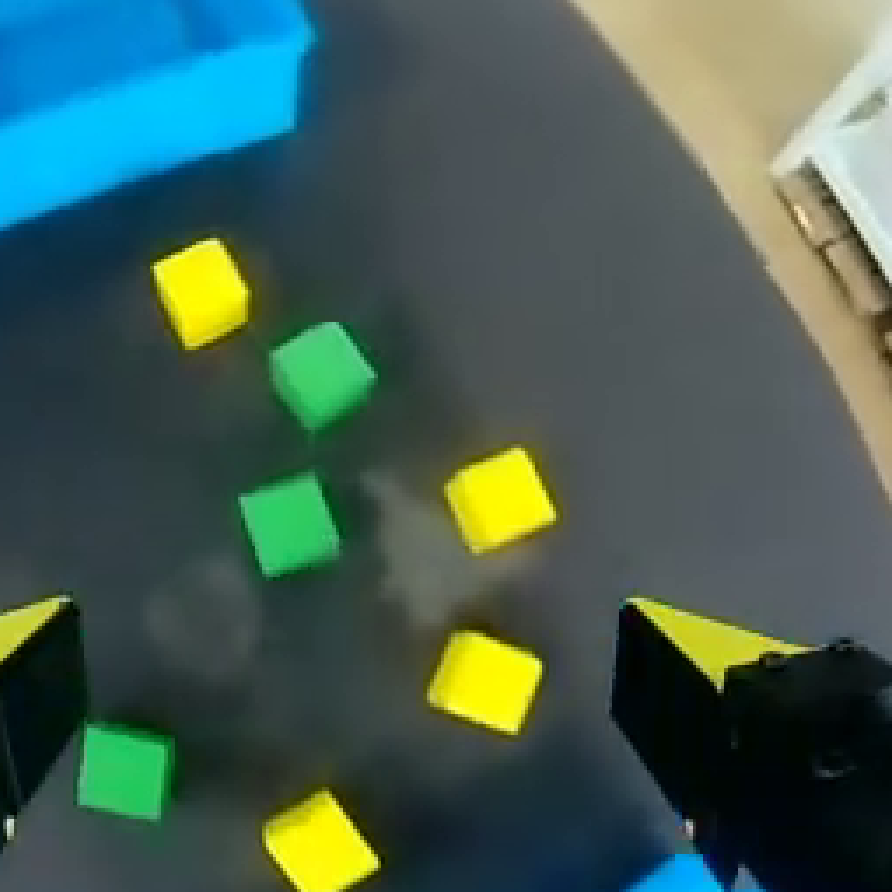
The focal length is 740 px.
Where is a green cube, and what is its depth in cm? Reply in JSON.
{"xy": [292, 526], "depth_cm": 26.3}
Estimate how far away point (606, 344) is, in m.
0.344
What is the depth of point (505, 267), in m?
0.352
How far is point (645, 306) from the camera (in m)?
0.355
